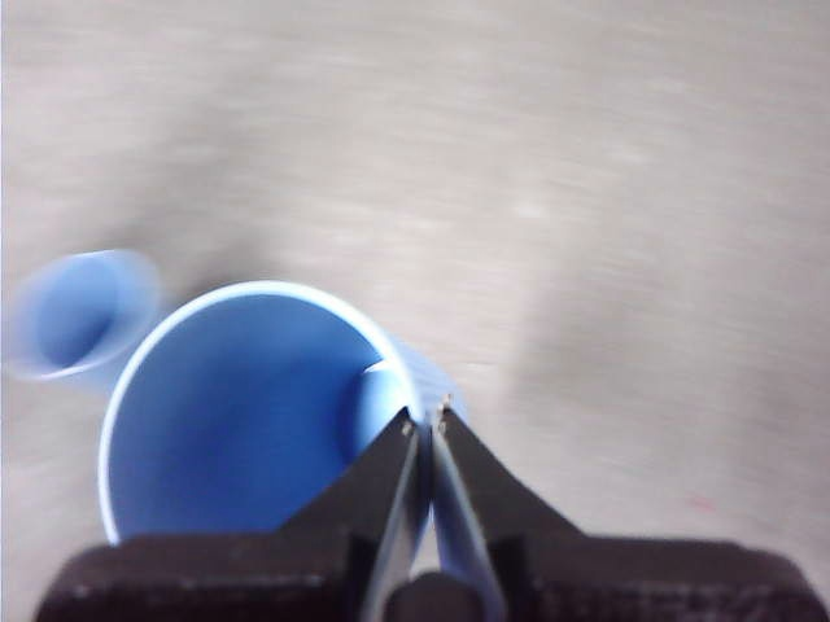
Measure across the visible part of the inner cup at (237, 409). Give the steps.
Actual size ≈ 7.5 cm
Edges: (104, 516), (358, 313)
Size in pixels = √((358 - 104)² + (516 - 313)²) = 325 px
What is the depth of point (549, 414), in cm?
38.9
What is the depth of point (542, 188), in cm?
46.8
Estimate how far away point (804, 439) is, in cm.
35.7
